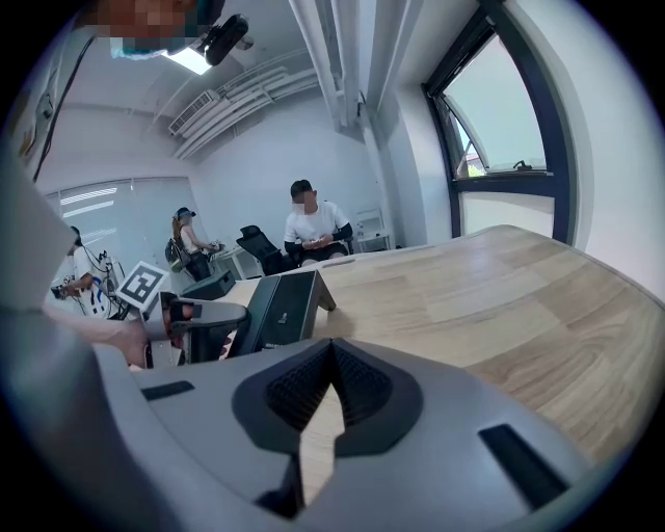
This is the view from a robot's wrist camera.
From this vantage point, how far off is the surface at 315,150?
195 centimetres
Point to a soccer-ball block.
I can't find the soccer-ball block in this picture.
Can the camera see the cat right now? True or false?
false
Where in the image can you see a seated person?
313,234
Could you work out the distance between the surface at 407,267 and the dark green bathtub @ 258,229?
This image doesn't seem to have a dark green bathtub in it.
